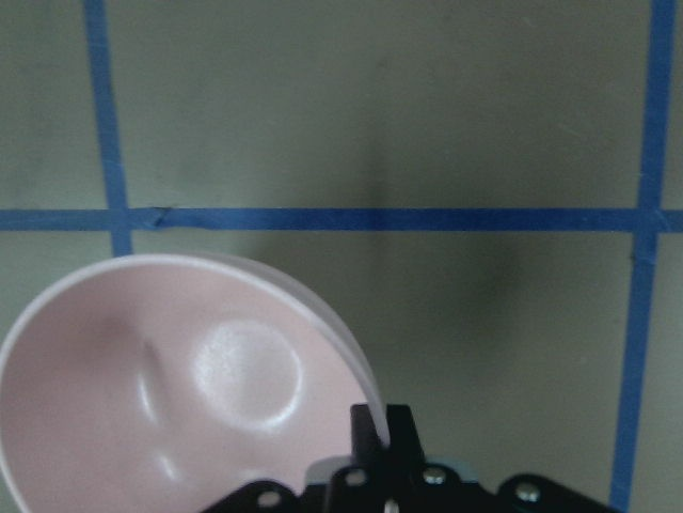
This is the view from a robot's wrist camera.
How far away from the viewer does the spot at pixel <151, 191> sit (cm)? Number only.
22.5
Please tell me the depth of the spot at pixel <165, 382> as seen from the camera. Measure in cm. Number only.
18.5
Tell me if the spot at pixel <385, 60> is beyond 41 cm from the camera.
no
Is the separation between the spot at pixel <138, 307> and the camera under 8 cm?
no
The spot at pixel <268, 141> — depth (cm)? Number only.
21.7
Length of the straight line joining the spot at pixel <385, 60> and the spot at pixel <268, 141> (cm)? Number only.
6.0
